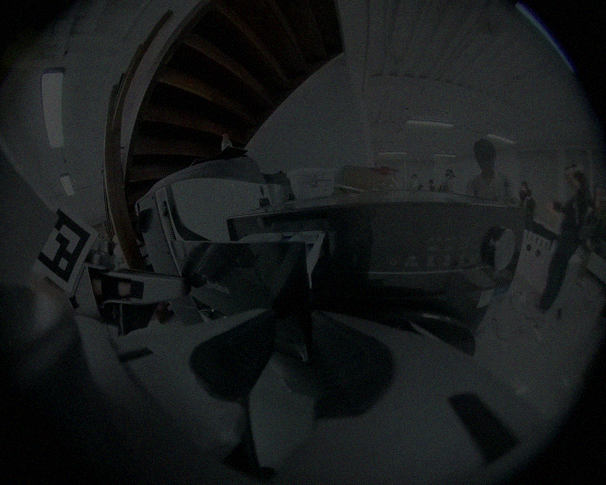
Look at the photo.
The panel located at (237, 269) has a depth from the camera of 113 millimetres.
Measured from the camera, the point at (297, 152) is 1430 millimetres away.
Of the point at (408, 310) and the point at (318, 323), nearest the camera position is the point at (318, 323).
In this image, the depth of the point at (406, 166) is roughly 3599 millimetres.
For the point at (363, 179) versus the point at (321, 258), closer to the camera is the point at (321, 258).
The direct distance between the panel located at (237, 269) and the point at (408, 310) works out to 227 millimetres.
